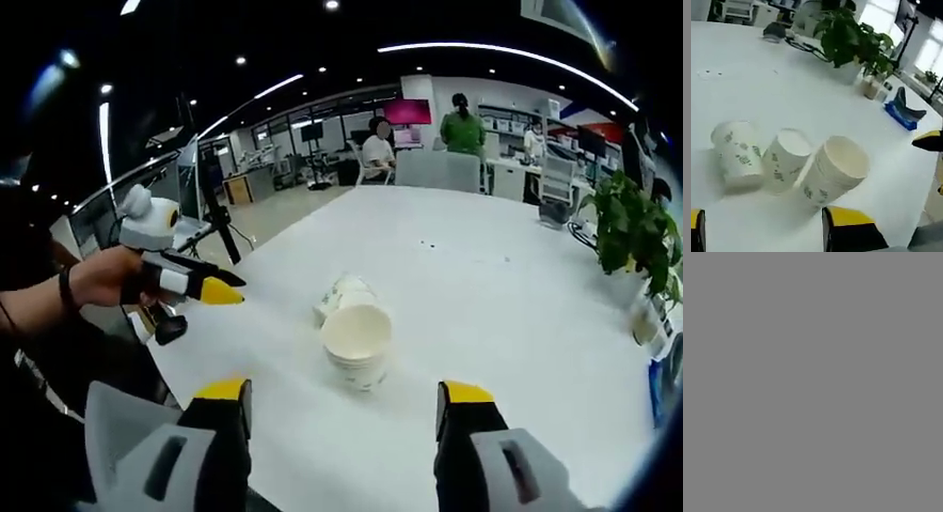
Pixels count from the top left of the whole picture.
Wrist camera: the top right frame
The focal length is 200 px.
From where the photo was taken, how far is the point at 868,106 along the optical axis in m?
0.782

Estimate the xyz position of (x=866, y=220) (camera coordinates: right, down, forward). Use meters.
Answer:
(0.028, 0.048, 0.092)

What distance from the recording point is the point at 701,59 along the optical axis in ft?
1.613

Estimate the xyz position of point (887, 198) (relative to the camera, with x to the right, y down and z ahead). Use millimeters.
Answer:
(167, 158, 402)

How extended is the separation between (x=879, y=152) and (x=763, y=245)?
0.408 meters

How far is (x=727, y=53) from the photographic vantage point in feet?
1.946

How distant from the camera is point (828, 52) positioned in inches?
32.73

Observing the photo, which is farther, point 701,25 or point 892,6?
point 892,6

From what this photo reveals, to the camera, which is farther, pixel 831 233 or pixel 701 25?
pixel 701 25

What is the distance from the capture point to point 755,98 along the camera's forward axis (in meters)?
0.456

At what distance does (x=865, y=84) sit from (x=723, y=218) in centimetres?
80.6

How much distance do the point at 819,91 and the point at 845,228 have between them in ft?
1.956

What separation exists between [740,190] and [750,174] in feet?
0.165

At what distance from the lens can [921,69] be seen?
15.226 ft

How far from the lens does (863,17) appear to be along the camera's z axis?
5392 mm

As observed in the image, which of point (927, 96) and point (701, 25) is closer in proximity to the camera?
point (701, 25)

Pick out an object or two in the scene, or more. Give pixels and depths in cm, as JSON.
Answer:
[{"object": "green plant", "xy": [857, 45], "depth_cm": 72.9}]

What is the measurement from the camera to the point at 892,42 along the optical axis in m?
0.775
